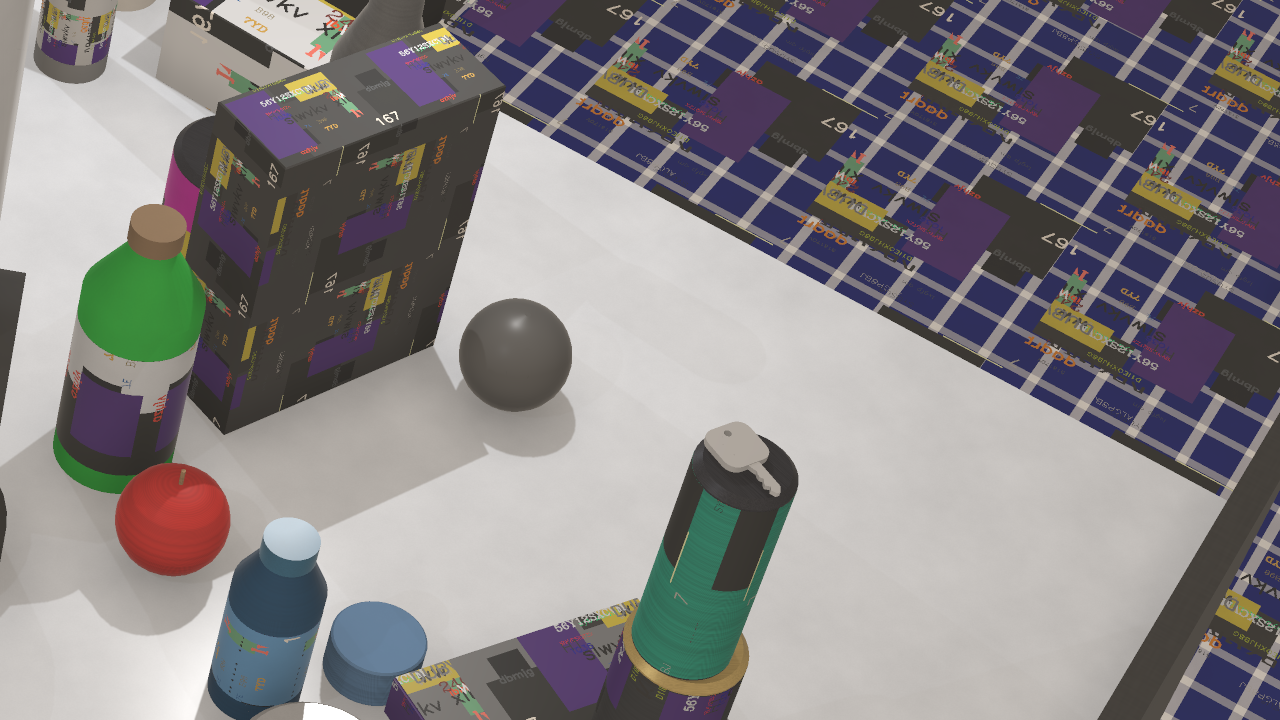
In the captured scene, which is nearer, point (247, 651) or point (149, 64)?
point (247, 651)

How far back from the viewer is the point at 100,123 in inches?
88.53

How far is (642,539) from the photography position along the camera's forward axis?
2.10 metres

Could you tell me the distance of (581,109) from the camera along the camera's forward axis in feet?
11.99

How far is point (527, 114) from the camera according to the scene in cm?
362.9

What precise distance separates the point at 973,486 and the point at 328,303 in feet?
1.37

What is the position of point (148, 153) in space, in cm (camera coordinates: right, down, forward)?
(-30.2, -12.7, 224.0)

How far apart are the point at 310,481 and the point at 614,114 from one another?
1627 mm

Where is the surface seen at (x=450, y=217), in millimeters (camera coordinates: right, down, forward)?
(-109, -82, 2093)

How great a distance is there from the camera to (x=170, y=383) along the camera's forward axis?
78.12 inches

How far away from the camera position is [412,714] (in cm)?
193.9

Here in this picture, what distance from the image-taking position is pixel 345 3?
11.853 feet

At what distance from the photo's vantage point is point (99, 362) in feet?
6.46

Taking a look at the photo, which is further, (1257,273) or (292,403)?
(1257,273)

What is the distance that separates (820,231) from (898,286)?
0.10 m

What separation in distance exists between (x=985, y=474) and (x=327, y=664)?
462mm

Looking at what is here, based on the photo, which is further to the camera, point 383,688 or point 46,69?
point 46,69
